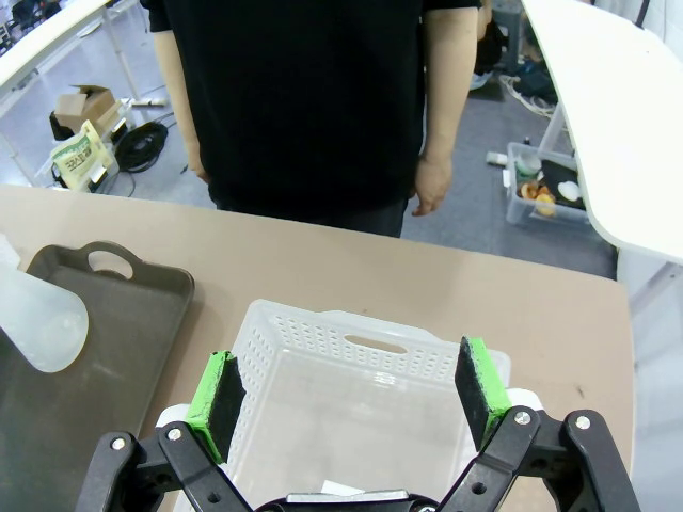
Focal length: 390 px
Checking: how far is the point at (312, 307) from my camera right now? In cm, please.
39.0

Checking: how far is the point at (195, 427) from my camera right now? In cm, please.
9.6

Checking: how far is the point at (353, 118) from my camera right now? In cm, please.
44.7

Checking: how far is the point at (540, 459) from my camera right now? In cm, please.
8.6

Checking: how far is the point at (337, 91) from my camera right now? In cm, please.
41.4

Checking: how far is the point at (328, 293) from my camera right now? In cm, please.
39.6

